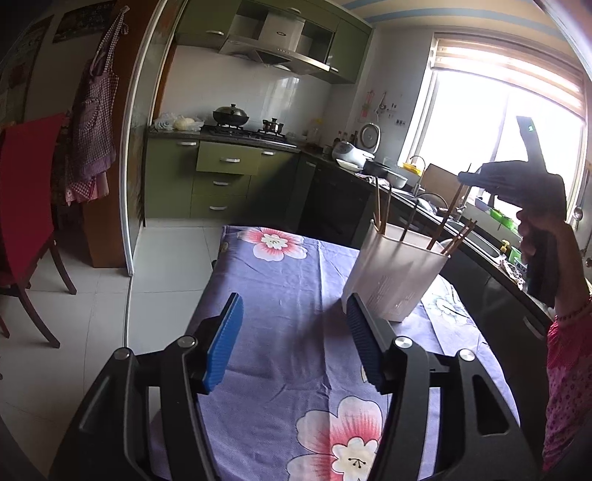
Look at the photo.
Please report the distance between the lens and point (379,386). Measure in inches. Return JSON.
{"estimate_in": 2.5}
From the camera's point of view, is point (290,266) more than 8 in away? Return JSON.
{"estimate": true}
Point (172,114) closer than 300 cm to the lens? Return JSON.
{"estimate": true}
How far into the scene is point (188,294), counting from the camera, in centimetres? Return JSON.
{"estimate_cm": 121.7}
